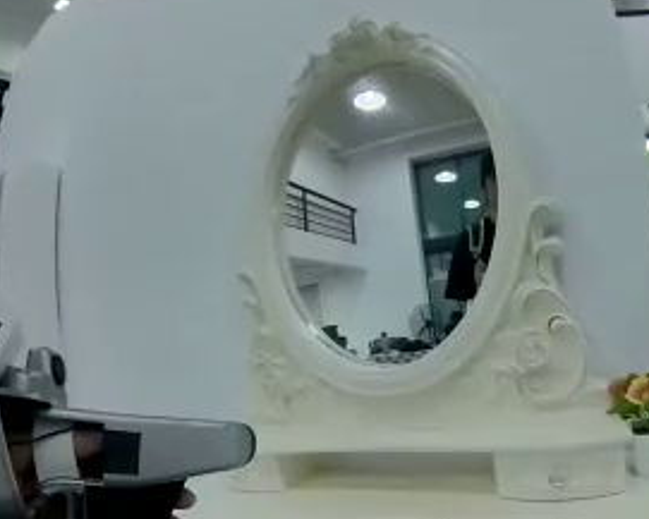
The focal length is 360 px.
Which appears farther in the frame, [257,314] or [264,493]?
[257,314]

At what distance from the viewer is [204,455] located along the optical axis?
170 millimetres

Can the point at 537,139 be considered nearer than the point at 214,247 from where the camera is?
Yes

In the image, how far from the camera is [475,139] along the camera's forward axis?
1.887ft

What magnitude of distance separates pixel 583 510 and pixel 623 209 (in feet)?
1.479

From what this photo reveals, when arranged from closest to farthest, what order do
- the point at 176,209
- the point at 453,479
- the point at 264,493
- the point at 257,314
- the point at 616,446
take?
the point at 616,446
the point at 453,479
the point at 264,493
the point at 257,314
the point at 176,209

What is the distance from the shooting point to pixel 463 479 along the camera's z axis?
1.484 ft

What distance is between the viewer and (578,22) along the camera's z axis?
50.5 cm

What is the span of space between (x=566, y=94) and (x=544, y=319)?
1.246 feet

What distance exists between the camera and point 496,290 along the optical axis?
1.596ft

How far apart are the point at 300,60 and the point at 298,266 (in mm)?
419

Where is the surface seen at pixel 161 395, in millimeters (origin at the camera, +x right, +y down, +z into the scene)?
(-410, 302, 890)

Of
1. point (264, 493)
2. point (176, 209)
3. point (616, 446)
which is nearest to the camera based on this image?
point (616, 446)

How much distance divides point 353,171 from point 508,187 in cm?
31.8

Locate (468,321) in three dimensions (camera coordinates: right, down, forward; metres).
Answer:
(0.207, 0.089, 0.507)

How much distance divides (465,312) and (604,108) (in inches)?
16.26

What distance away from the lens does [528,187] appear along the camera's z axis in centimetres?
48.5

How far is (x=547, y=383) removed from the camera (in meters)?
0.432

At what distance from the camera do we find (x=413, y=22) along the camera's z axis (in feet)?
2.106

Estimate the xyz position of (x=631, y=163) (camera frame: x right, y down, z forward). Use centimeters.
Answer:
(44.8, -18.2, 43.3)

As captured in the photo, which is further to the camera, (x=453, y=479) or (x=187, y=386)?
(x=187, y=386)

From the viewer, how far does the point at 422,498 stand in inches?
17.12

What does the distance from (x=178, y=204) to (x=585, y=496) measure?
971 mm
